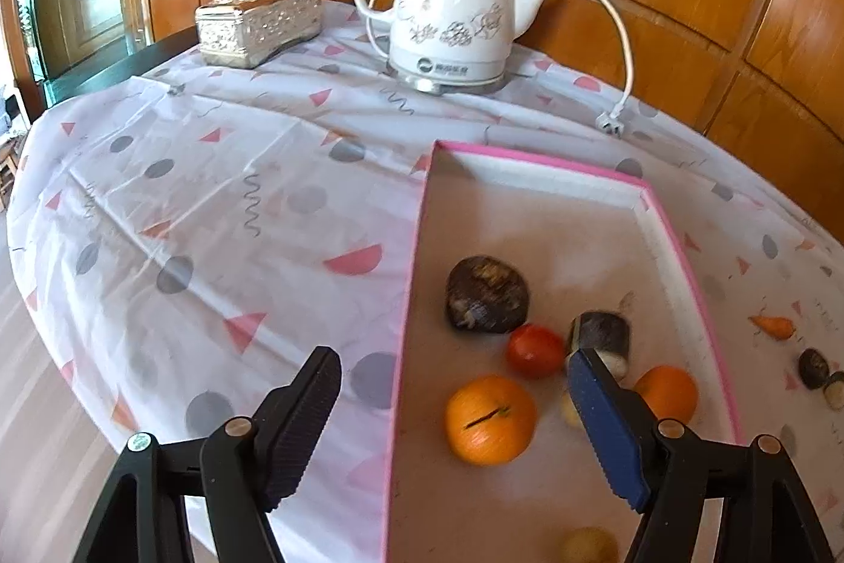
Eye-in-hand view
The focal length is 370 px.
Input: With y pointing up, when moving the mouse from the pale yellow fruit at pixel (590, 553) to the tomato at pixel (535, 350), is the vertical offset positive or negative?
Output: Positive
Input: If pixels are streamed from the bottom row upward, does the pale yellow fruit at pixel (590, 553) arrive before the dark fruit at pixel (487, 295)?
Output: Yes
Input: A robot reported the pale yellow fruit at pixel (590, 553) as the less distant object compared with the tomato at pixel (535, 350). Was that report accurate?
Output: Yes
